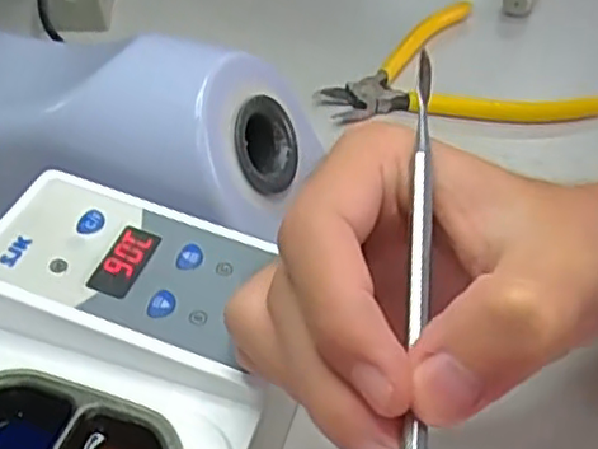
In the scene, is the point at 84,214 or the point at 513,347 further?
the point at 84,214

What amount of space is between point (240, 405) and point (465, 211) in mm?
92

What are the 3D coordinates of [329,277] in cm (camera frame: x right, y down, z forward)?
(0.7, 1.2, 17.5)

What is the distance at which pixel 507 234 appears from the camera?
19.7 cm

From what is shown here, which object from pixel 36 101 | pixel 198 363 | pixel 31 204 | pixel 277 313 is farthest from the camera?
pixel 36 101

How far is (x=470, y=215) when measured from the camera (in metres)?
0.205

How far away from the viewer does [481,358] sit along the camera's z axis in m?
0.165

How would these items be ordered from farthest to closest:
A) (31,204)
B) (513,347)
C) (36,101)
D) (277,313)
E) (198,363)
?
(36,101) → (31,204) → (198,363) → (277,313) → (513,347)

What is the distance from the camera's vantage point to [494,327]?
0.535 feet

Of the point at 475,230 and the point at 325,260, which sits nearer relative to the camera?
the point at 325,260

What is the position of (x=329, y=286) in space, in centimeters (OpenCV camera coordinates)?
(0.6, 1.3, 17.4)

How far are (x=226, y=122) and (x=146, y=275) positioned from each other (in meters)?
0.073

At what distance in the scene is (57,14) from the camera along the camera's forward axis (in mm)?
506

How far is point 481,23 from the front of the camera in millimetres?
535

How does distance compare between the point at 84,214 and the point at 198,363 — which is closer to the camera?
the point at 198,363

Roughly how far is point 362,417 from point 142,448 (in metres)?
0.098

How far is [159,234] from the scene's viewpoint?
0.280m

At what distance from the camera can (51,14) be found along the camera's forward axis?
1.660 ft

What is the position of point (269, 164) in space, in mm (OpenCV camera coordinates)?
(-12, -25, 330)

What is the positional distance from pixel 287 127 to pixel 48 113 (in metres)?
0.099

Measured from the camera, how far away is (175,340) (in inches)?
9.76

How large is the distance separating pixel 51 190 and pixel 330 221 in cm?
14.3

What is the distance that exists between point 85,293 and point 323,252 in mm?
109
